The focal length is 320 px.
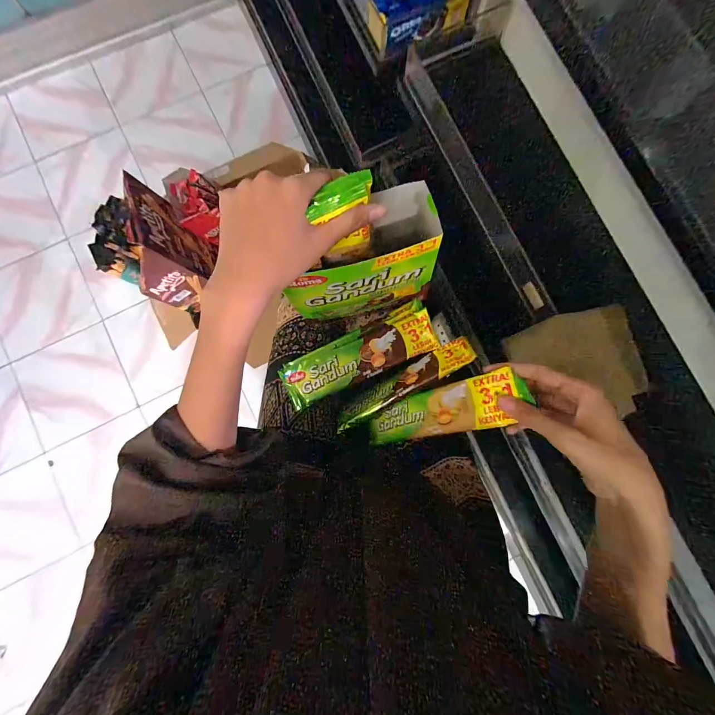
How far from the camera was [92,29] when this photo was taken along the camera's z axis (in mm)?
1078

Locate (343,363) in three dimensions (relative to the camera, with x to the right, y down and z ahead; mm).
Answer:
(-17, 7, 376)

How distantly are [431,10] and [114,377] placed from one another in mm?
1158

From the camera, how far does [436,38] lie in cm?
50.8

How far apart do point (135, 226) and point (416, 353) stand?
17.69 inches

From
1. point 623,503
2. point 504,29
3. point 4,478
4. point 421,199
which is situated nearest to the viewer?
point 623,503

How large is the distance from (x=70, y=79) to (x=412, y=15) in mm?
1267

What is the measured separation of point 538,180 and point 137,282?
683 millimetres

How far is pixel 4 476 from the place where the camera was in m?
0.90

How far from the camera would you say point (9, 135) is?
3.336 feet

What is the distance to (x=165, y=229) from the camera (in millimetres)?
536

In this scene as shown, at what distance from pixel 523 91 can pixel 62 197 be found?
4.272 ft

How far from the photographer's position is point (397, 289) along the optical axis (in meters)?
0.37

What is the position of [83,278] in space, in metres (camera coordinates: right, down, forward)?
(-0.852, -0.245, 0.994)

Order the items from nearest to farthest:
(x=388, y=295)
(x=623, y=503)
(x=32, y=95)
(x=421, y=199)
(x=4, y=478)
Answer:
(x=623, y=503), (x=421, y=199), (x=388, y=295), (x=4, y=478), (x=32, y=95)

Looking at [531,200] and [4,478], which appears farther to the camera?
[4,478]

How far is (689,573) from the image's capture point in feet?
1.39

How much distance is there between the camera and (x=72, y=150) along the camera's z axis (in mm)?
1057

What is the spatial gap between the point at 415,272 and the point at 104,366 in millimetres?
1056

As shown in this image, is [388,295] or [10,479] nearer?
[388,295]

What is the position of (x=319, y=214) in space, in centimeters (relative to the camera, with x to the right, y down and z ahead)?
(-3.0, -11.4, 25.5)

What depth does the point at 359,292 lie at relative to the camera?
1.134 feet
